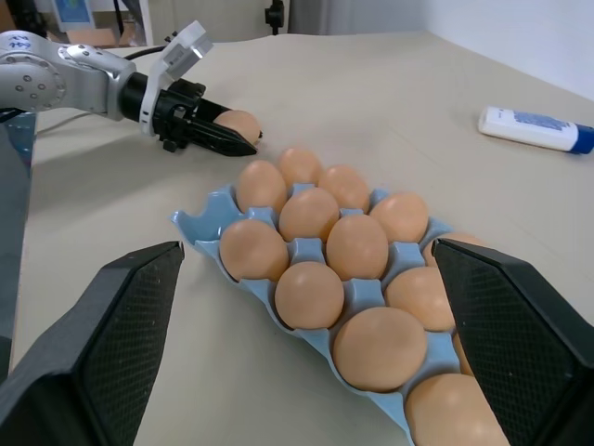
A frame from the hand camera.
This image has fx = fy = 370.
Query: What's the camera depth reading for the point at [141, 268]?
Result: The point at [141, 268] appears at a camera distance of 77 millimetres.
Query: Is the camera closer to the point at [28, 214] than to the point at [555, 145]? True or false?
Result: True
Query: Is the point at [242, 203] further away from the camera than the point at [477, 146]? True or false?
Result: False
Query: The point at [71, 221] is how far from the point at [242, 203]?
Result: The distance of the point at [242, 203] from the point at [71, 221] is about 142 millimetres.
